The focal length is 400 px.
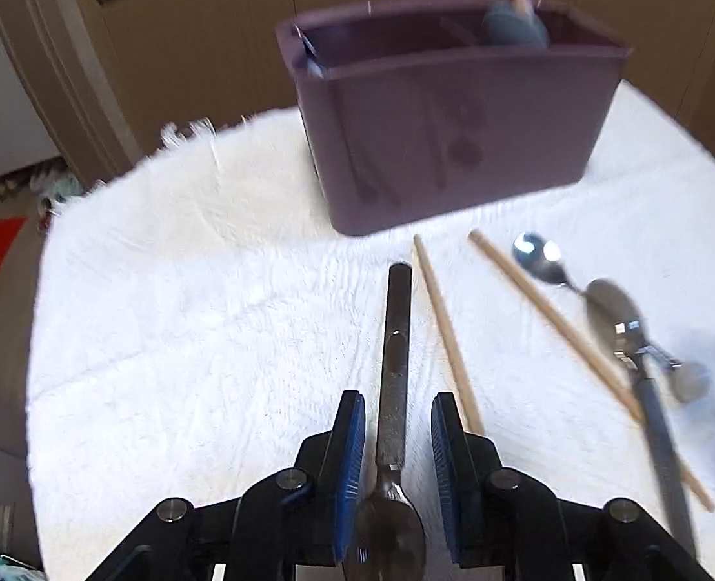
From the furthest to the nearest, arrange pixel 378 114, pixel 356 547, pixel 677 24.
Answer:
pixel 677 24
pixel 378 114
pixel 356 547

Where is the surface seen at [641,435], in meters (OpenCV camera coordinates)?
(0.135, 0.070, 0.147)

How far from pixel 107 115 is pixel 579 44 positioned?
3.260ft

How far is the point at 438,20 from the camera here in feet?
0.634

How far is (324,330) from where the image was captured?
0.652 ft

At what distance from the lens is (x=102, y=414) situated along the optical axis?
0.185m

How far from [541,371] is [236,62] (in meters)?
0.819

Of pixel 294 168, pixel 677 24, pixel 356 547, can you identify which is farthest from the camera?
pixel 677 24

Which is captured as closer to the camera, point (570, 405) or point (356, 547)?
point (356, 547)

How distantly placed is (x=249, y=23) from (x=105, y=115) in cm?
43.3

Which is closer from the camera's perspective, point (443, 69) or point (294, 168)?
point (443, 69)

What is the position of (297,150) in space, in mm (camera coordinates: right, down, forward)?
(-46, -103, 280)

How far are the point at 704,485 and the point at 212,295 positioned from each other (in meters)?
0.288

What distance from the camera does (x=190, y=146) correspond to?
0.299 metres

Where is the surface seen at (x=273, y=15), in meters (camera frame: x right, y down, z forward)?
(-0.172, -0.518, 0.611)

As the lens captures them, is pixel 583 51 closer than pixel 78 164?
Yes

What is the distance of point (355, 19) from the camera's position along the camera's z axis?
0.606ft

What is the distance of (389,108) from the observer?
159mm

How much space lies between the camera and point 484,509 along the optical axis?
72 millimetres

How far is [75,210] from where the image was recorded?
28.5 cm

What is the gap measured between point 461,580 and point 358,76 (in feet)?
0.685

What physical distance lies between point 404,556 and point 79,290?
10.39 inches

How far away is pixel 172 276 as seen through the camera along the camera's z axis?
229mm
